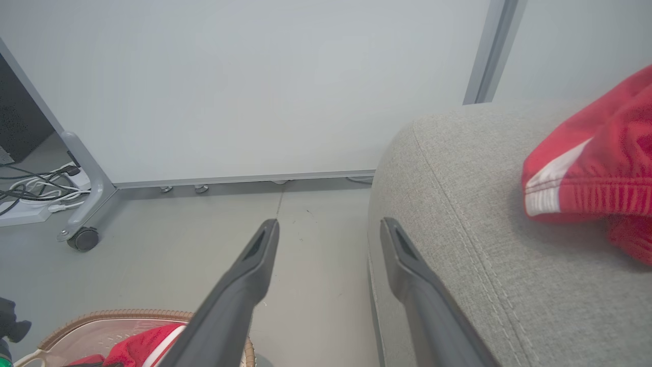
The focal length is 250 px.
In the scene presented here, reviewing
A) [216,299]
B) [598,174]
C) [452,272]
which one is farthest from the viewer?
[452,272]

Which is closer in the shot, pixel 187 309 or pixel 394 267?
pixel 394 267

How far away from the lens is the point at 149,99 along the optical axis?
1.818 ft

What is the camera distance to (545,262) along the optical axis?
138 millimetres

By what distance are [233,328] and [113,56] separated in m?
0.682

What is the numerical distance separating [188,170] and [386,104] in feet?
1.814

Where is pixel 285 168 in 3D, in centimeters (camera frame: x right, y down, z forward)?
(-11.5, -10.0, 69.5)

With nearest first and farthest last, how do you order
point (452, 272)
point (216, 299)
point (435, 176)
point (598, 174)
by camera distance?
point (216, 299)
point (598, 174)
point (452, 272)
point (435, 176)

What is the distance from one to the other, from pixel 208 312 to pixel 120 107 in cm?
71.6

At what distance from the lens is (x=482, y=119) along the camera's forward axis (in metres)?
0.268

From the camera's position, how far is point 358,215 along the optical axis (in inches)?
26.95

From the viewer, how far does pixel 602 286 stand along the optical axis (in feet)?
0.393

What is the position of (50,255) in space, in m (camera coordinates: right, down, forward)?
(-0.726, 0.133, 0.626)

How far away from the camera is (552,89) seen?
21.96 inches

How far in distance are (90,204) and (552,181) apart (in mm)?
909

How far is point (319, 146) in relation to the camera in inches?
25.52

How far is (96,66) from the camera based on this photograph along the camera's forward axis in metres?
0.502

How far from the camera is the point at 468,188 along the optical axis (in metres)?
0.200

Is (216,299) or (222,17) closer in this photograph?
(216,299)

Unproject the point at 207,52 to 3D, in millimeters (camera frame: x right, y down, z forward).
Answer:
(-240, -308, 495)

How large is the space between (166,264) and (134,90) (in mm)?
402

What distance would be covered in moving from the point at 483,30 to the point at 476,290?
22.07 inches

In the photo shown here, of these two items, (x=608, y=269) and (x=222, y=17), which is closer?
(x=608, y=269)
